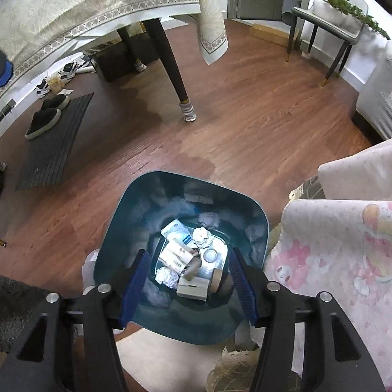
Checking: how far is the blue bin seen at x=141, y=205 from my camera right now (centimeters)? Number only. 33.6
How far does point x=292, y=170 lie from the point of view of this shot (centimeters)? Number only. 59.3
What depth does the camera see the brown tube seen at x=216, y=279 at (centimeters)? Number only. 44.9
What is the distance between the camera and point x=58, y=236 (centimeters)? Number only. 54.0
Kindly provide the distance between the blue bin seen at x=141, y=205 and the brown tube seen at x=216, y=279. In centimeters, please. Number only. 27.8
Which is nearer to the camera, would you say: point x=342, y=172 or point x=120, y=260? point x=342, y=172
